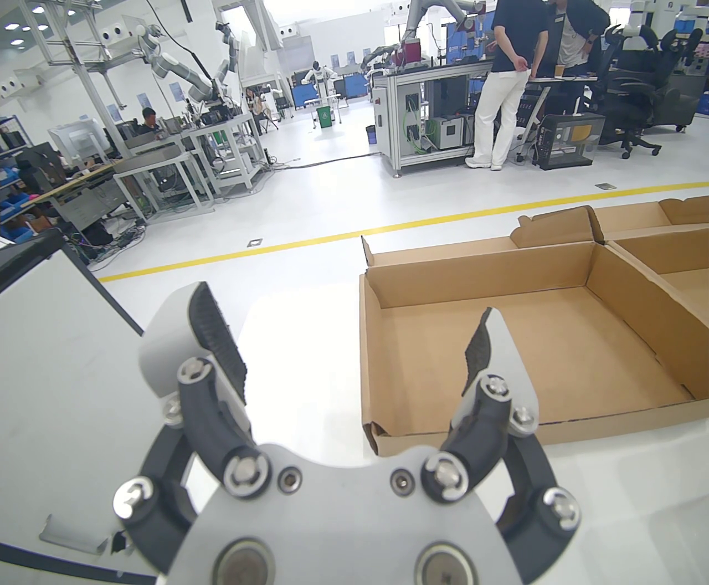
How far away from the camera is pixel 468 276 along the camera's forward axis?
0.371 meters

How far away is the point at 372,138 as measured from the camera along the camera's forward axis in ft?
12.743

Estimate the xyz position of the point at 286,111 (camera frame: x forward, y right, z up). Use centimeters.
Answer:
(595.1, -136.9, 427.2)

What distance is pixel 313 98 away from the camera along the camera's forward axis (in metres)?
5.909

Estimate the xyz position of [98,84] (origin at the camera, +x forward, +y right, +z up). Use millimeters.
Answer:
(3186, -3325, 2854)

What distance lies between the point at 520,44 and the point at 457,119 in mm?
794

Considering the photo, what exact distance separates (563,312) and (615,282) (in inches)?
2.71

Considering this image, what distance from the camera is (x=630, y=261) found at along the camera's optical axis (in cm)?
28.8

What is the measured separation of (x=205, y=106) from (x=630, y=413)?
414.2 centimetres

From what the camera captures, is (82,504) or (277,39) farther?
(277,39)

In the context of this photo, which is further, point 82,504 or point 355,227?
point 355,227

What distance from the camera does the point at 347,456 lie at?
0.866 feet

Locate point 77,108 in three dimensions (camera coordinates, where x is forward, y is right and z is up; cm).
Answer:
(372.3, -422.5, 296.5)

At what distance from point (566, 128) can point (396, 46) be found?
5.962ft

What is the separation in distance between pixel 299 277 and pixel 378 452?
5.471 ft

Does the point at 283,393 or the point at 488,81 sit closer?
the point at 283,393

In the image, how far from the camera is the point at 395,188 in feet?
8.669

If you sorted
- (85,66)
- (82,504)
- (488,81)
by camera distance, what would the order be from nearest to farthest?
(82,504), (488,81), (85,66)

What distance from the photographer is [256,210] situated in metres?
2.876

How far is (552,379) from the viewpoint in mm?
270

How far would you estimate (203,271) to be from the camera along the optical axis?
2.133m

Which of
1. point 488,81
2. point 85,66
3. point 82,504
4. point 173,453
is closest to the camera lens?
point 173,453

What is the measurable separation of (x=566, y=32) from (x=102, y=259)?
5.090 metres
